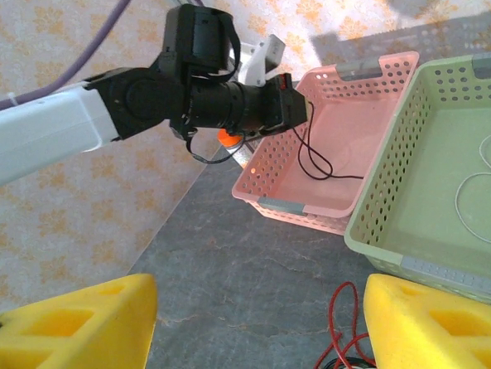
Project the fingertip-to-green basket located at (406, 227) vector onto the approach axis: how long is it (mm)?
Answer:
Roughly 256 millimetres
how much to nudge the hand left or right for the green basket located at (406, 227)
Measure in mm.
Answer:
Right: 180 millimetres
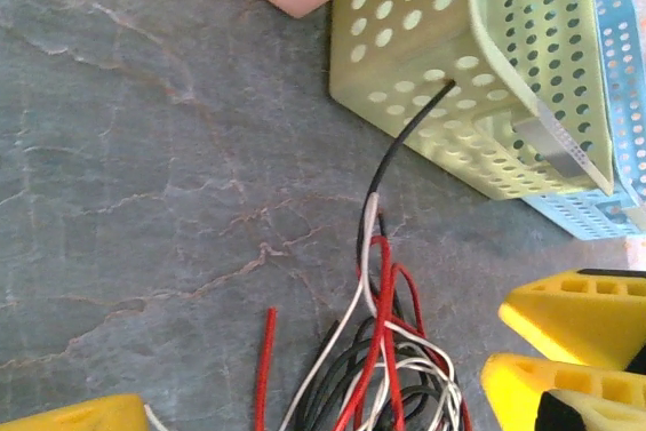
Project the fingertip-to-blue basket located at (595, 215) vector onto the approach axis: how long is it (mm)?
Answer:
Roughly 314 millimetres
how much to nudge the hand left or right for the blue basket located at (595, 215)
Measure in mm.
Answer:
Right: 232 millimetres
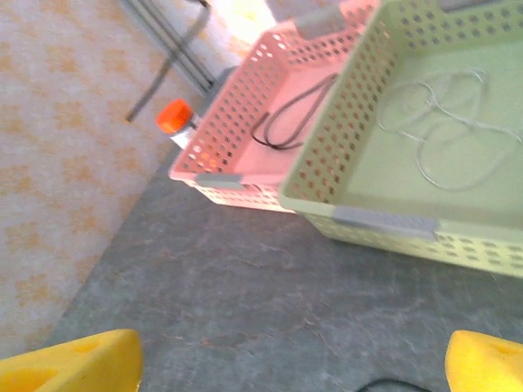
Project the fingertip-to-green basket located at (355, 181) vector onto the approach axis: how long is it (mm)?
Answer:
Roughly 295 millimetres
how much to nudge the hand left or right for the green basket located at (355, 181)
Measure in mm.
Answer:
Right: 67 millimetres
